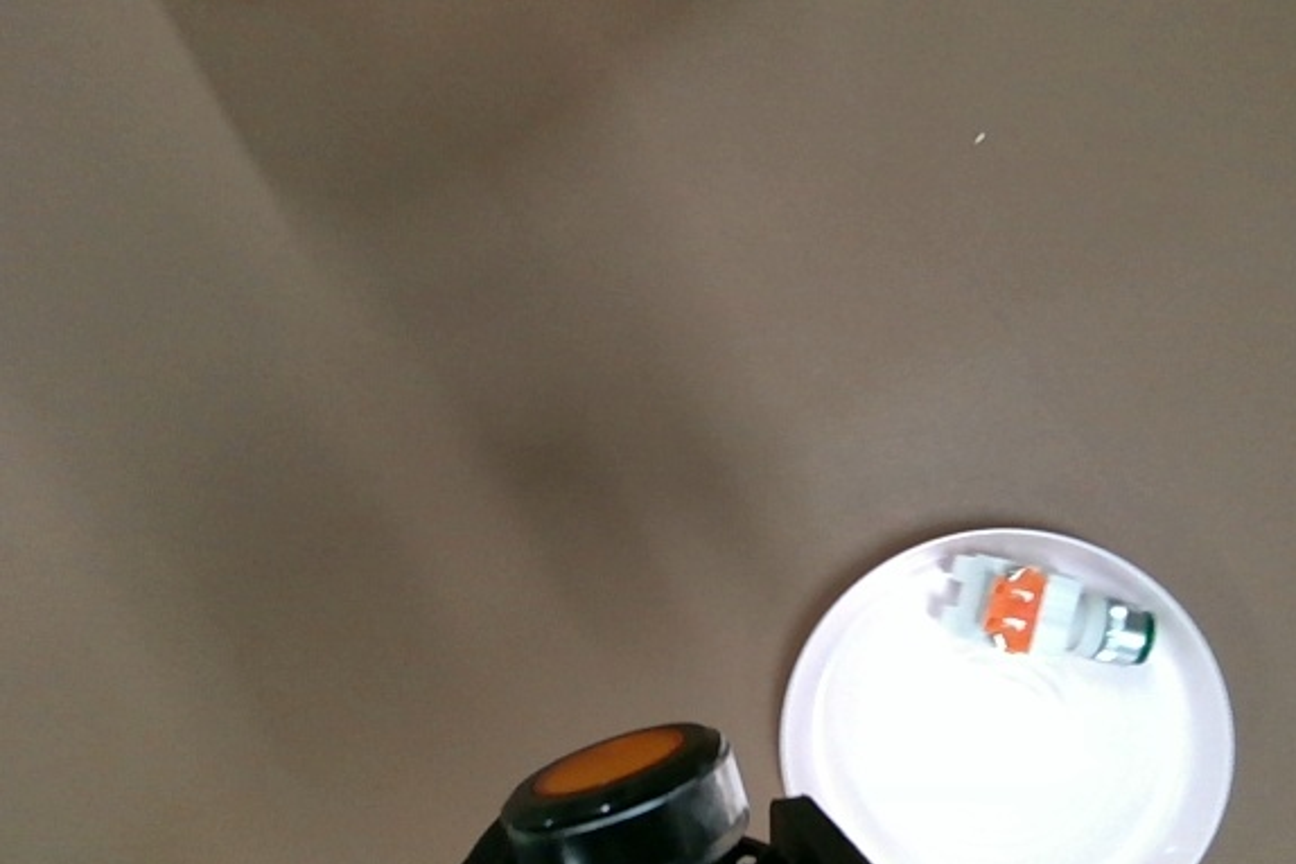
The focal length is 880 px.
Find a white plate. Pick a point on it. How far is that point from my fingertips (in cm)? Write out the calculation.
Where the fingertips would meet: pixel (670, 824), depth: about 16.4 cm
White plate: pixel (1026, 779), depth: about 37.6 cm
Forward = object depth - fingertip depth = 37.6 - 16.4 = 21.2 cm
Right of the fingertips: about 14.0 cm
Down from the fingertips: about 5.8 cm
Straight-line distance = sqrt(forward^2 + right^2 + down^2) = sqrt(21.2^2 + 14.0^2 + 5.8^2) = 26.1 cm
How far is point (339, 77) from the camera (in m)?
0.40
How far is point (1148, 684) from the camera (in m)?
0.37
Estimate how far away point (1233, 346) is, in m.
0.36
